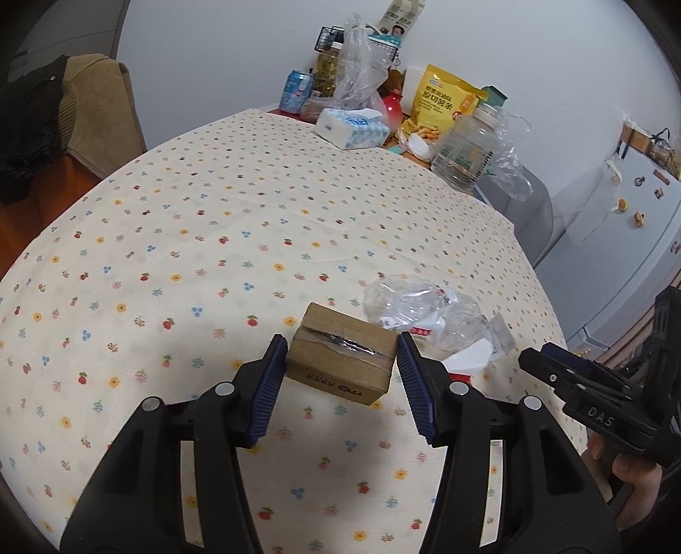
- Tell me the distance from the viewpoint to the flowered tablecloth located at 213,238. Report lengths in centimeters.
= 19.8
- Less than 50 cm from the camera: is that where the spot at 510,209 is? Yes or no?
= No.
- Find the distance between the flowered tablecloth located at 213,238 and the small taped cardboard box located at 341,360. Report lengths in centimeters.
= 15.5
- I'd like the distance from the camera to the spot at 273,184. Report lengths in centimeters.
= 28.9
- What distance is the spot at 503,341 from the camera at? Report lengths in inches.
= 7.4
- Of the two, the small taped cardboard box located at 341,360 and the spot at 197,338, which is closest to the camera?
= small taped cardboard box located at 341,360
